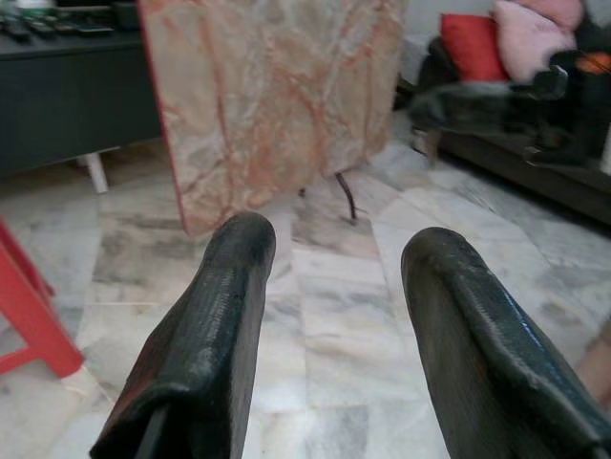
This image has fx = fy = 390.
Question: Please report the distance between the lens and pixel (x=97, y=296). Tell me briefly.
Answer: Somewhere near 110.1 centimetres.

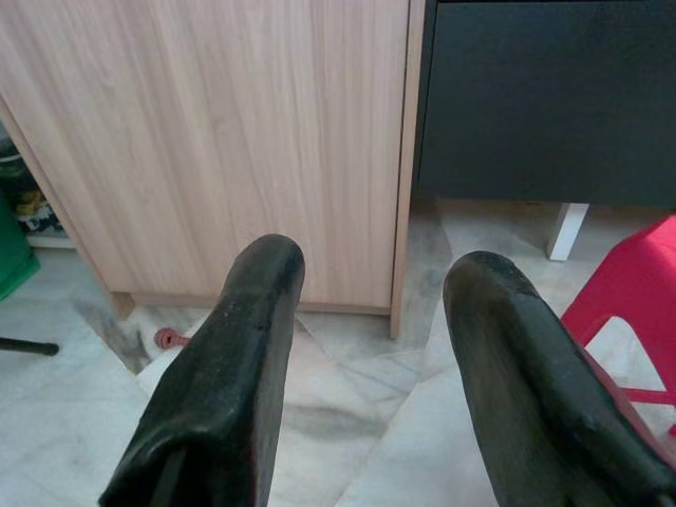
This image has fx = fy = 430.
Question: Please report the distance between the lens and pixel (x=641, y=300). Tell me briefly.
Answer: Somewhere near 33.8 centimetres.

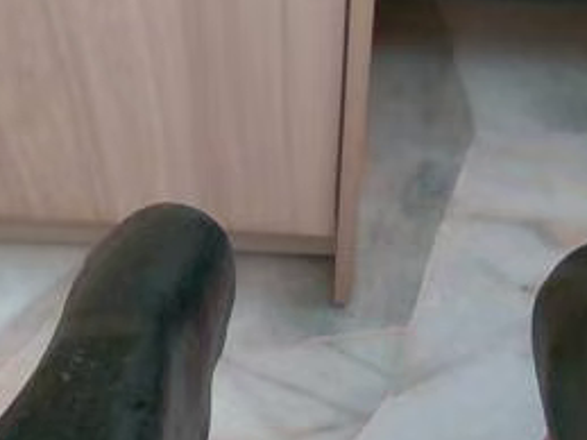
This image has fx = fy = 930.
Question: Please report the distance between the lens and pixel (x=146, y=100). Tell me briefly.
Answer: Somewhere near 66.5 centimetres.

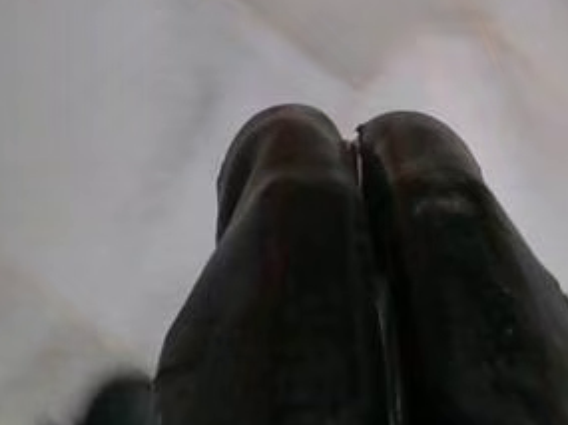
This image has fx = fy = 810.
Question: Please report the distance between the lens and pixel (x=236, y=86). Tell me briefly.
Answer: Somewhere near 66.4 centimetres.

